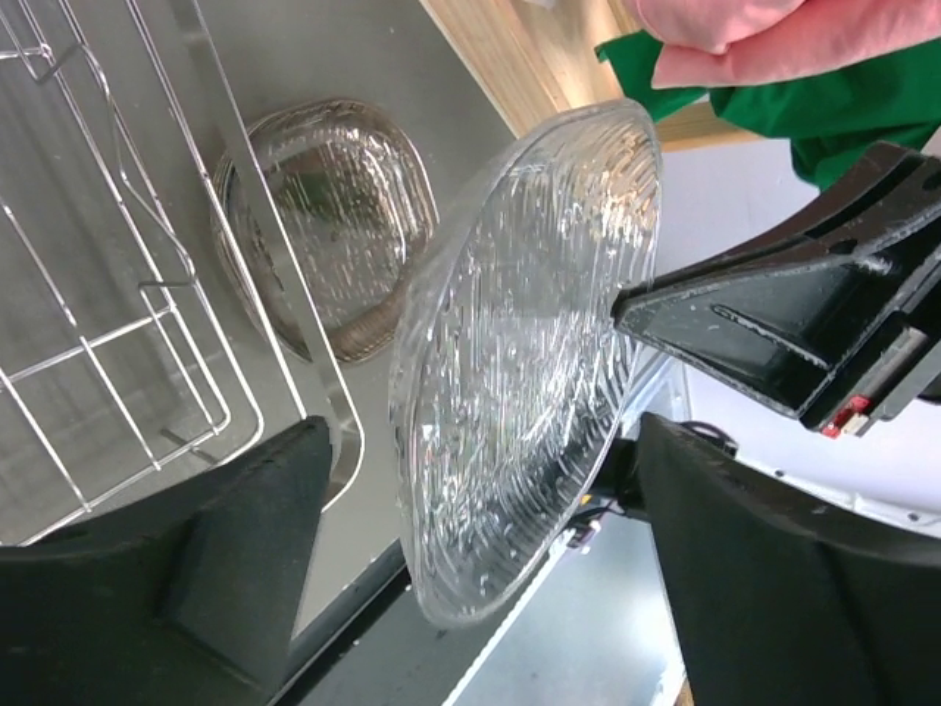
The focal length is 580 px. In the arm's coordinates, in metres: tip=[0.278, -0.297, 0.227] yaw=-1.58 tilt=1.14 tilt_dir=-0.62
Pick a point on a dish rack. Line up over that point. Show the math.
Dish rack: pixel (125, 390)
Going straight down, the gripper lands at: (473, 426)
Gap right in the image ≈ -0.014 m
Gap up in the image ≈ 0.000 m
Image right, in the arm's axes = (cos(yaw), sin(yaw)) = (cos(-1.58), sin(-1.58)) = (-0.009, -1.000)
Image up, in the arm's axes = (-sin(yaw), cos(yaw)) = (1.000, -0.009)
Move = gap right * image right + gap up * image up = -0.014 * (-0.009, -1.000) + 0.000 * (1.000, -0.009) = (0.000, 0.014) m
New position = tip + move = (0.278, -0.297) + (0.000, 0.014) = (0.278, -0.283) m
Length of the move = sqrt(0.000^2 + 0.014^2) = 0.014 m
Lined up before the move (within 0.02 m)? 0.014 < 0.02, so yes
